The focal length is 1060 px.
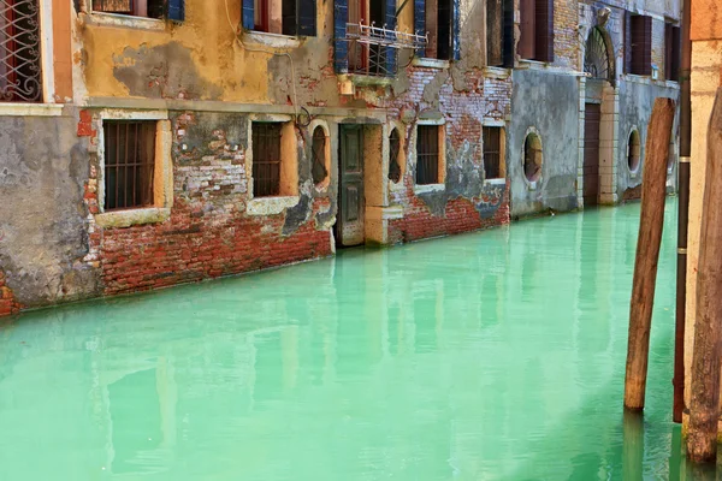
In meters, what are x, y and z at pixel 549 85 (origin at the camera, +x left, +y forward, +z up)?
(-3.48, 19.62, 2.86)

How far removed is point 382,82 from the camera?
46.7ft

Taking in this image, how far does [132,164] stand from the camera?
1081cm

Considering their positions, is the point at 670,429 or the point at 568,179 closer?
the point at 670,429

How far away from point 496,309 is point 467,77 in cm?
747

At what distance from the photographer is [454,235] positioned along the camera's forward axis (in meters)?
16.6

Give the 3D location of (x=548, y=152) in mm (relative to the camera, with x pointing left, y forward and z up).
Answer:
(-3485, 19766, 1647)

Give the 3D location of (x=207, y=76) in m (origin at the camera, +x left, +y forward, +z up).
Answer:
(1.65, 11.44, 1.77)

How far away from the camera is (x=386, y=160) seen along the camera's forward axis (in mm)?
14867

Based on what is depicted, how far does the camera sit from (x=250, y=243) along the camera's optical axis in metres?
12.3

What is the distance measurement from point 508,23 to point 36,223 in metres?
9.89

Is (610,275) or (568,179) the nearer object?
(610,275)

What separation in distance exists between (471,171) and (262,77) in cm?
563

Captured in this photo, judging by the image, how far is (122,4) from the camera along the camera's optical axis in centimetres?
1010

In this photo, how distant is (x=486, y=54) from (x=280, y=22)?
5446 millimetres

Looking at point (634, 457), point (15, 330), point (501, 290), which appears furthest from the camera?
point (501, 290)

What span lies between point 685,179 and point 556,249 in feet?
29.3

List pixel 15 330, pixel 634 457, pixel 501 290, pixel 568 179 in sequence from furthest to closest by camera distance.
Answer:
1. pixel 568 179
2. pixel 501 290
3. pixel 15 330
4. pixel 634 457

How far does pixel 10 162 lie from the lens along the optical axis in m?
9.32

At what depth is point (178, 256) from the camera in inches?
443

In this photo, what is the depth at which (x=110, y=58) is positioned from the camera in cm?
1025

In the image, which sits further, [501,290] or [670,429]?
[501,290]

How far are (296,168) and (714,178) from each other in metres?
8.33
